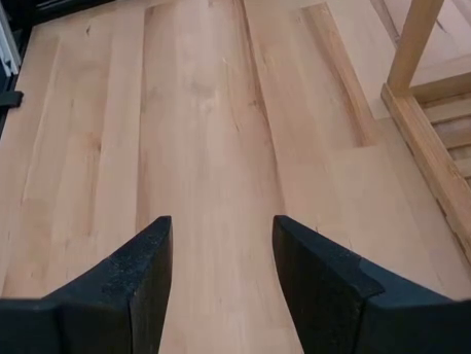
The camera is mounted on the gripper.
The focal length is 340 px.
**Question:** Please say if the tray at (450, 187) is on the left or right of the tool. Reply in plain English.
**Answer:** Right, judging by the image.

**Question:** please estimate depth for the tray at (450, 187)
Roughly is fine. Reply in plain English.
**Answer:** Approximately 231 mm.

